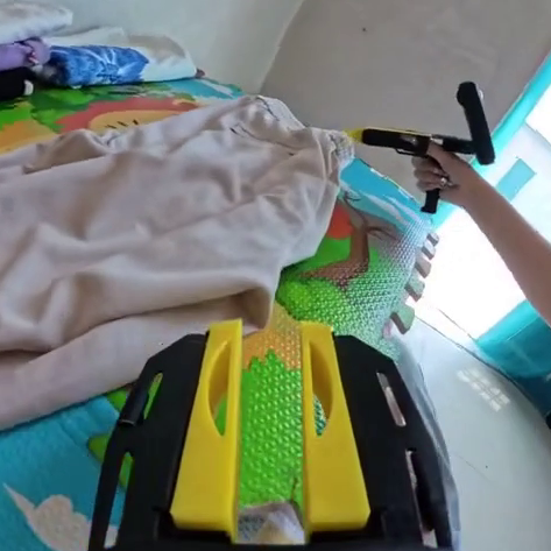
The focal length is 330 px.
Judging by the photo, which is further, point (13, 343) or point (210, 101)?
point (210, 101)

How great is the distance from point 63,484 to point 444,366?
1698 millimetres

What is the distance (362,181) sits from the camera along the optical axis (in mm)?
691

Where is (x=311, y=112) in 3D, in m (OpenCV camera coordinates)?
(0.197, -0.919, 1.745)

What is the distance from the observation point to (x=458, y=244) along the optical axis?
1.694 meters

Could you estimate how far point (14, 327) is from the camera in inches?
7.87

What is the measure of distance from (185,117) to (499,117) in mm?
1565

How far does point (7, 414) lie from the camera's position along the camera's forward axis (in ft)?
0.530

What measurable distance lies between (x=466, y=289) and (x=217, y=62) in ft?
5.906

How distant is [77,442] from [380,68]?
6.190 ft

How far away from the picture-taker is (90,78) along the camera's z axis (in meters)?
0.586

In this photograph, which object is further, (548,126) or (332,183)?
(548,126)

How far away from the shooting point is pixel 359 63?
152.3 centimetres

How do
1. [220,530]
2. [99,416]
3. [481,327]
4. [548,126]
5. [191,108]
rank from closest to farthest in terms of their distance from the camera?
[220,530] → [99,416] → [191,108] → [548,126] → [481,327]

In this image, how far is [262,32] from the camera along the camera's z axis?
146.2cm

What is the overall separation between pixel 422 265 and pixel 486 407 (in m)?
1.362

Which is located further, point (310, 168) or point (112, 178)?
point (310, 168)

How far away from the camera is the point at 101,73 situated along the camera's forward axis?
60.4 centimetres

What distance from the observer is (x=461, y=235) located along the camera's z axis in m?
1.669

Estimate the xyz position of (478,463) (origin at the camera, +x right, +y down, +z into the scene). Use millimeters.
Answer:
(868, 766, 1084)

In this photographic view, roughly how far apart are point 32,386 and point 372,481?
0.741ft

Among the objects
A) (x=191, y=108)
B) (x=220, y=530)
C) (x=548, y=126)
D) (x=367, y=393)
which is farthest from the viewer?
(x=548, y=126)

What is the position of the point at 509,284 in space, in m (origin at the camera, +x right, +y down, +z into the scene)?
(1.333, 0.015, 1.604)
